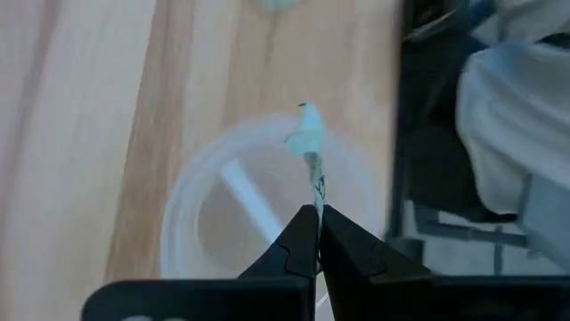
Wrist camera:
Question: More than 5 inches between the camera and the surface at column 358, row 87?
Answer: Yes.

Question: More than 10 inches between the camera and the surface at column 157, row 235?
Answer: No.

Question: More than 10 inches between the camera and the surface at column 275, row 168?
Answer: No.

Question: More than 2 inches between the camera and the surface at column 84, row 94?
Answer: Yes.

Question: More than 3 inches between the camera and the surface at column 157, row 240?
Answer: Yes.

